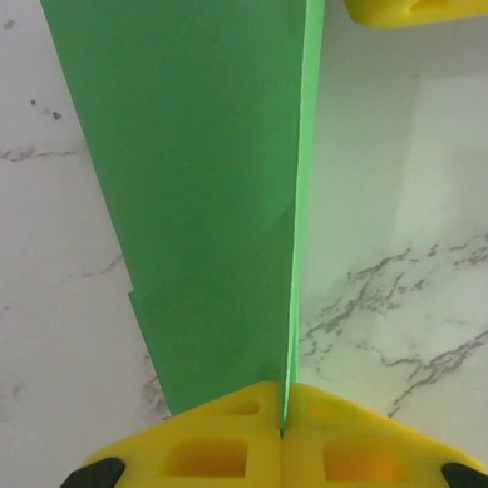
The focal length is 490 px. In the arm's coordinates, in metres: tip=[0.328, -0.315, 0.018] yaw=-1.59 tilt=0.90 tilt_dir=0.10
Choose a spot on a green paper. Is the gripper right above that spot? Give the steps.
Green paper: at (188, 55)
Going straight down, the gripper lands at: (288, 413)
Offset right in the image ≈ -0.028 m
Offset up in the image ≈ 0.093 m
Image right, in the arm's axes = (cos(yaw), sin(yaw)) = (cos(-1.59), sin(-1.59)) = (-0.019, -1.000)
Image up, in the arm's axes = (-sin(yaw), cos(yaw)) = (1.000, -0.019)
Move = offset right * image right + offset up * image up = -0.028 * (-0.019, -1.000) + 0.093 * (1.000, -0.019) = (0.094, 0.026) m
Target = tip + move = (0.328, -0.315) + (0.094, 0.026) = (0.422, -0.289) m
Distance to move = sqrt(0.094^2 + 0.026^2) = 0.098 m
Lined up (within 0.02 m)? 0.098 >= 0.02, so no
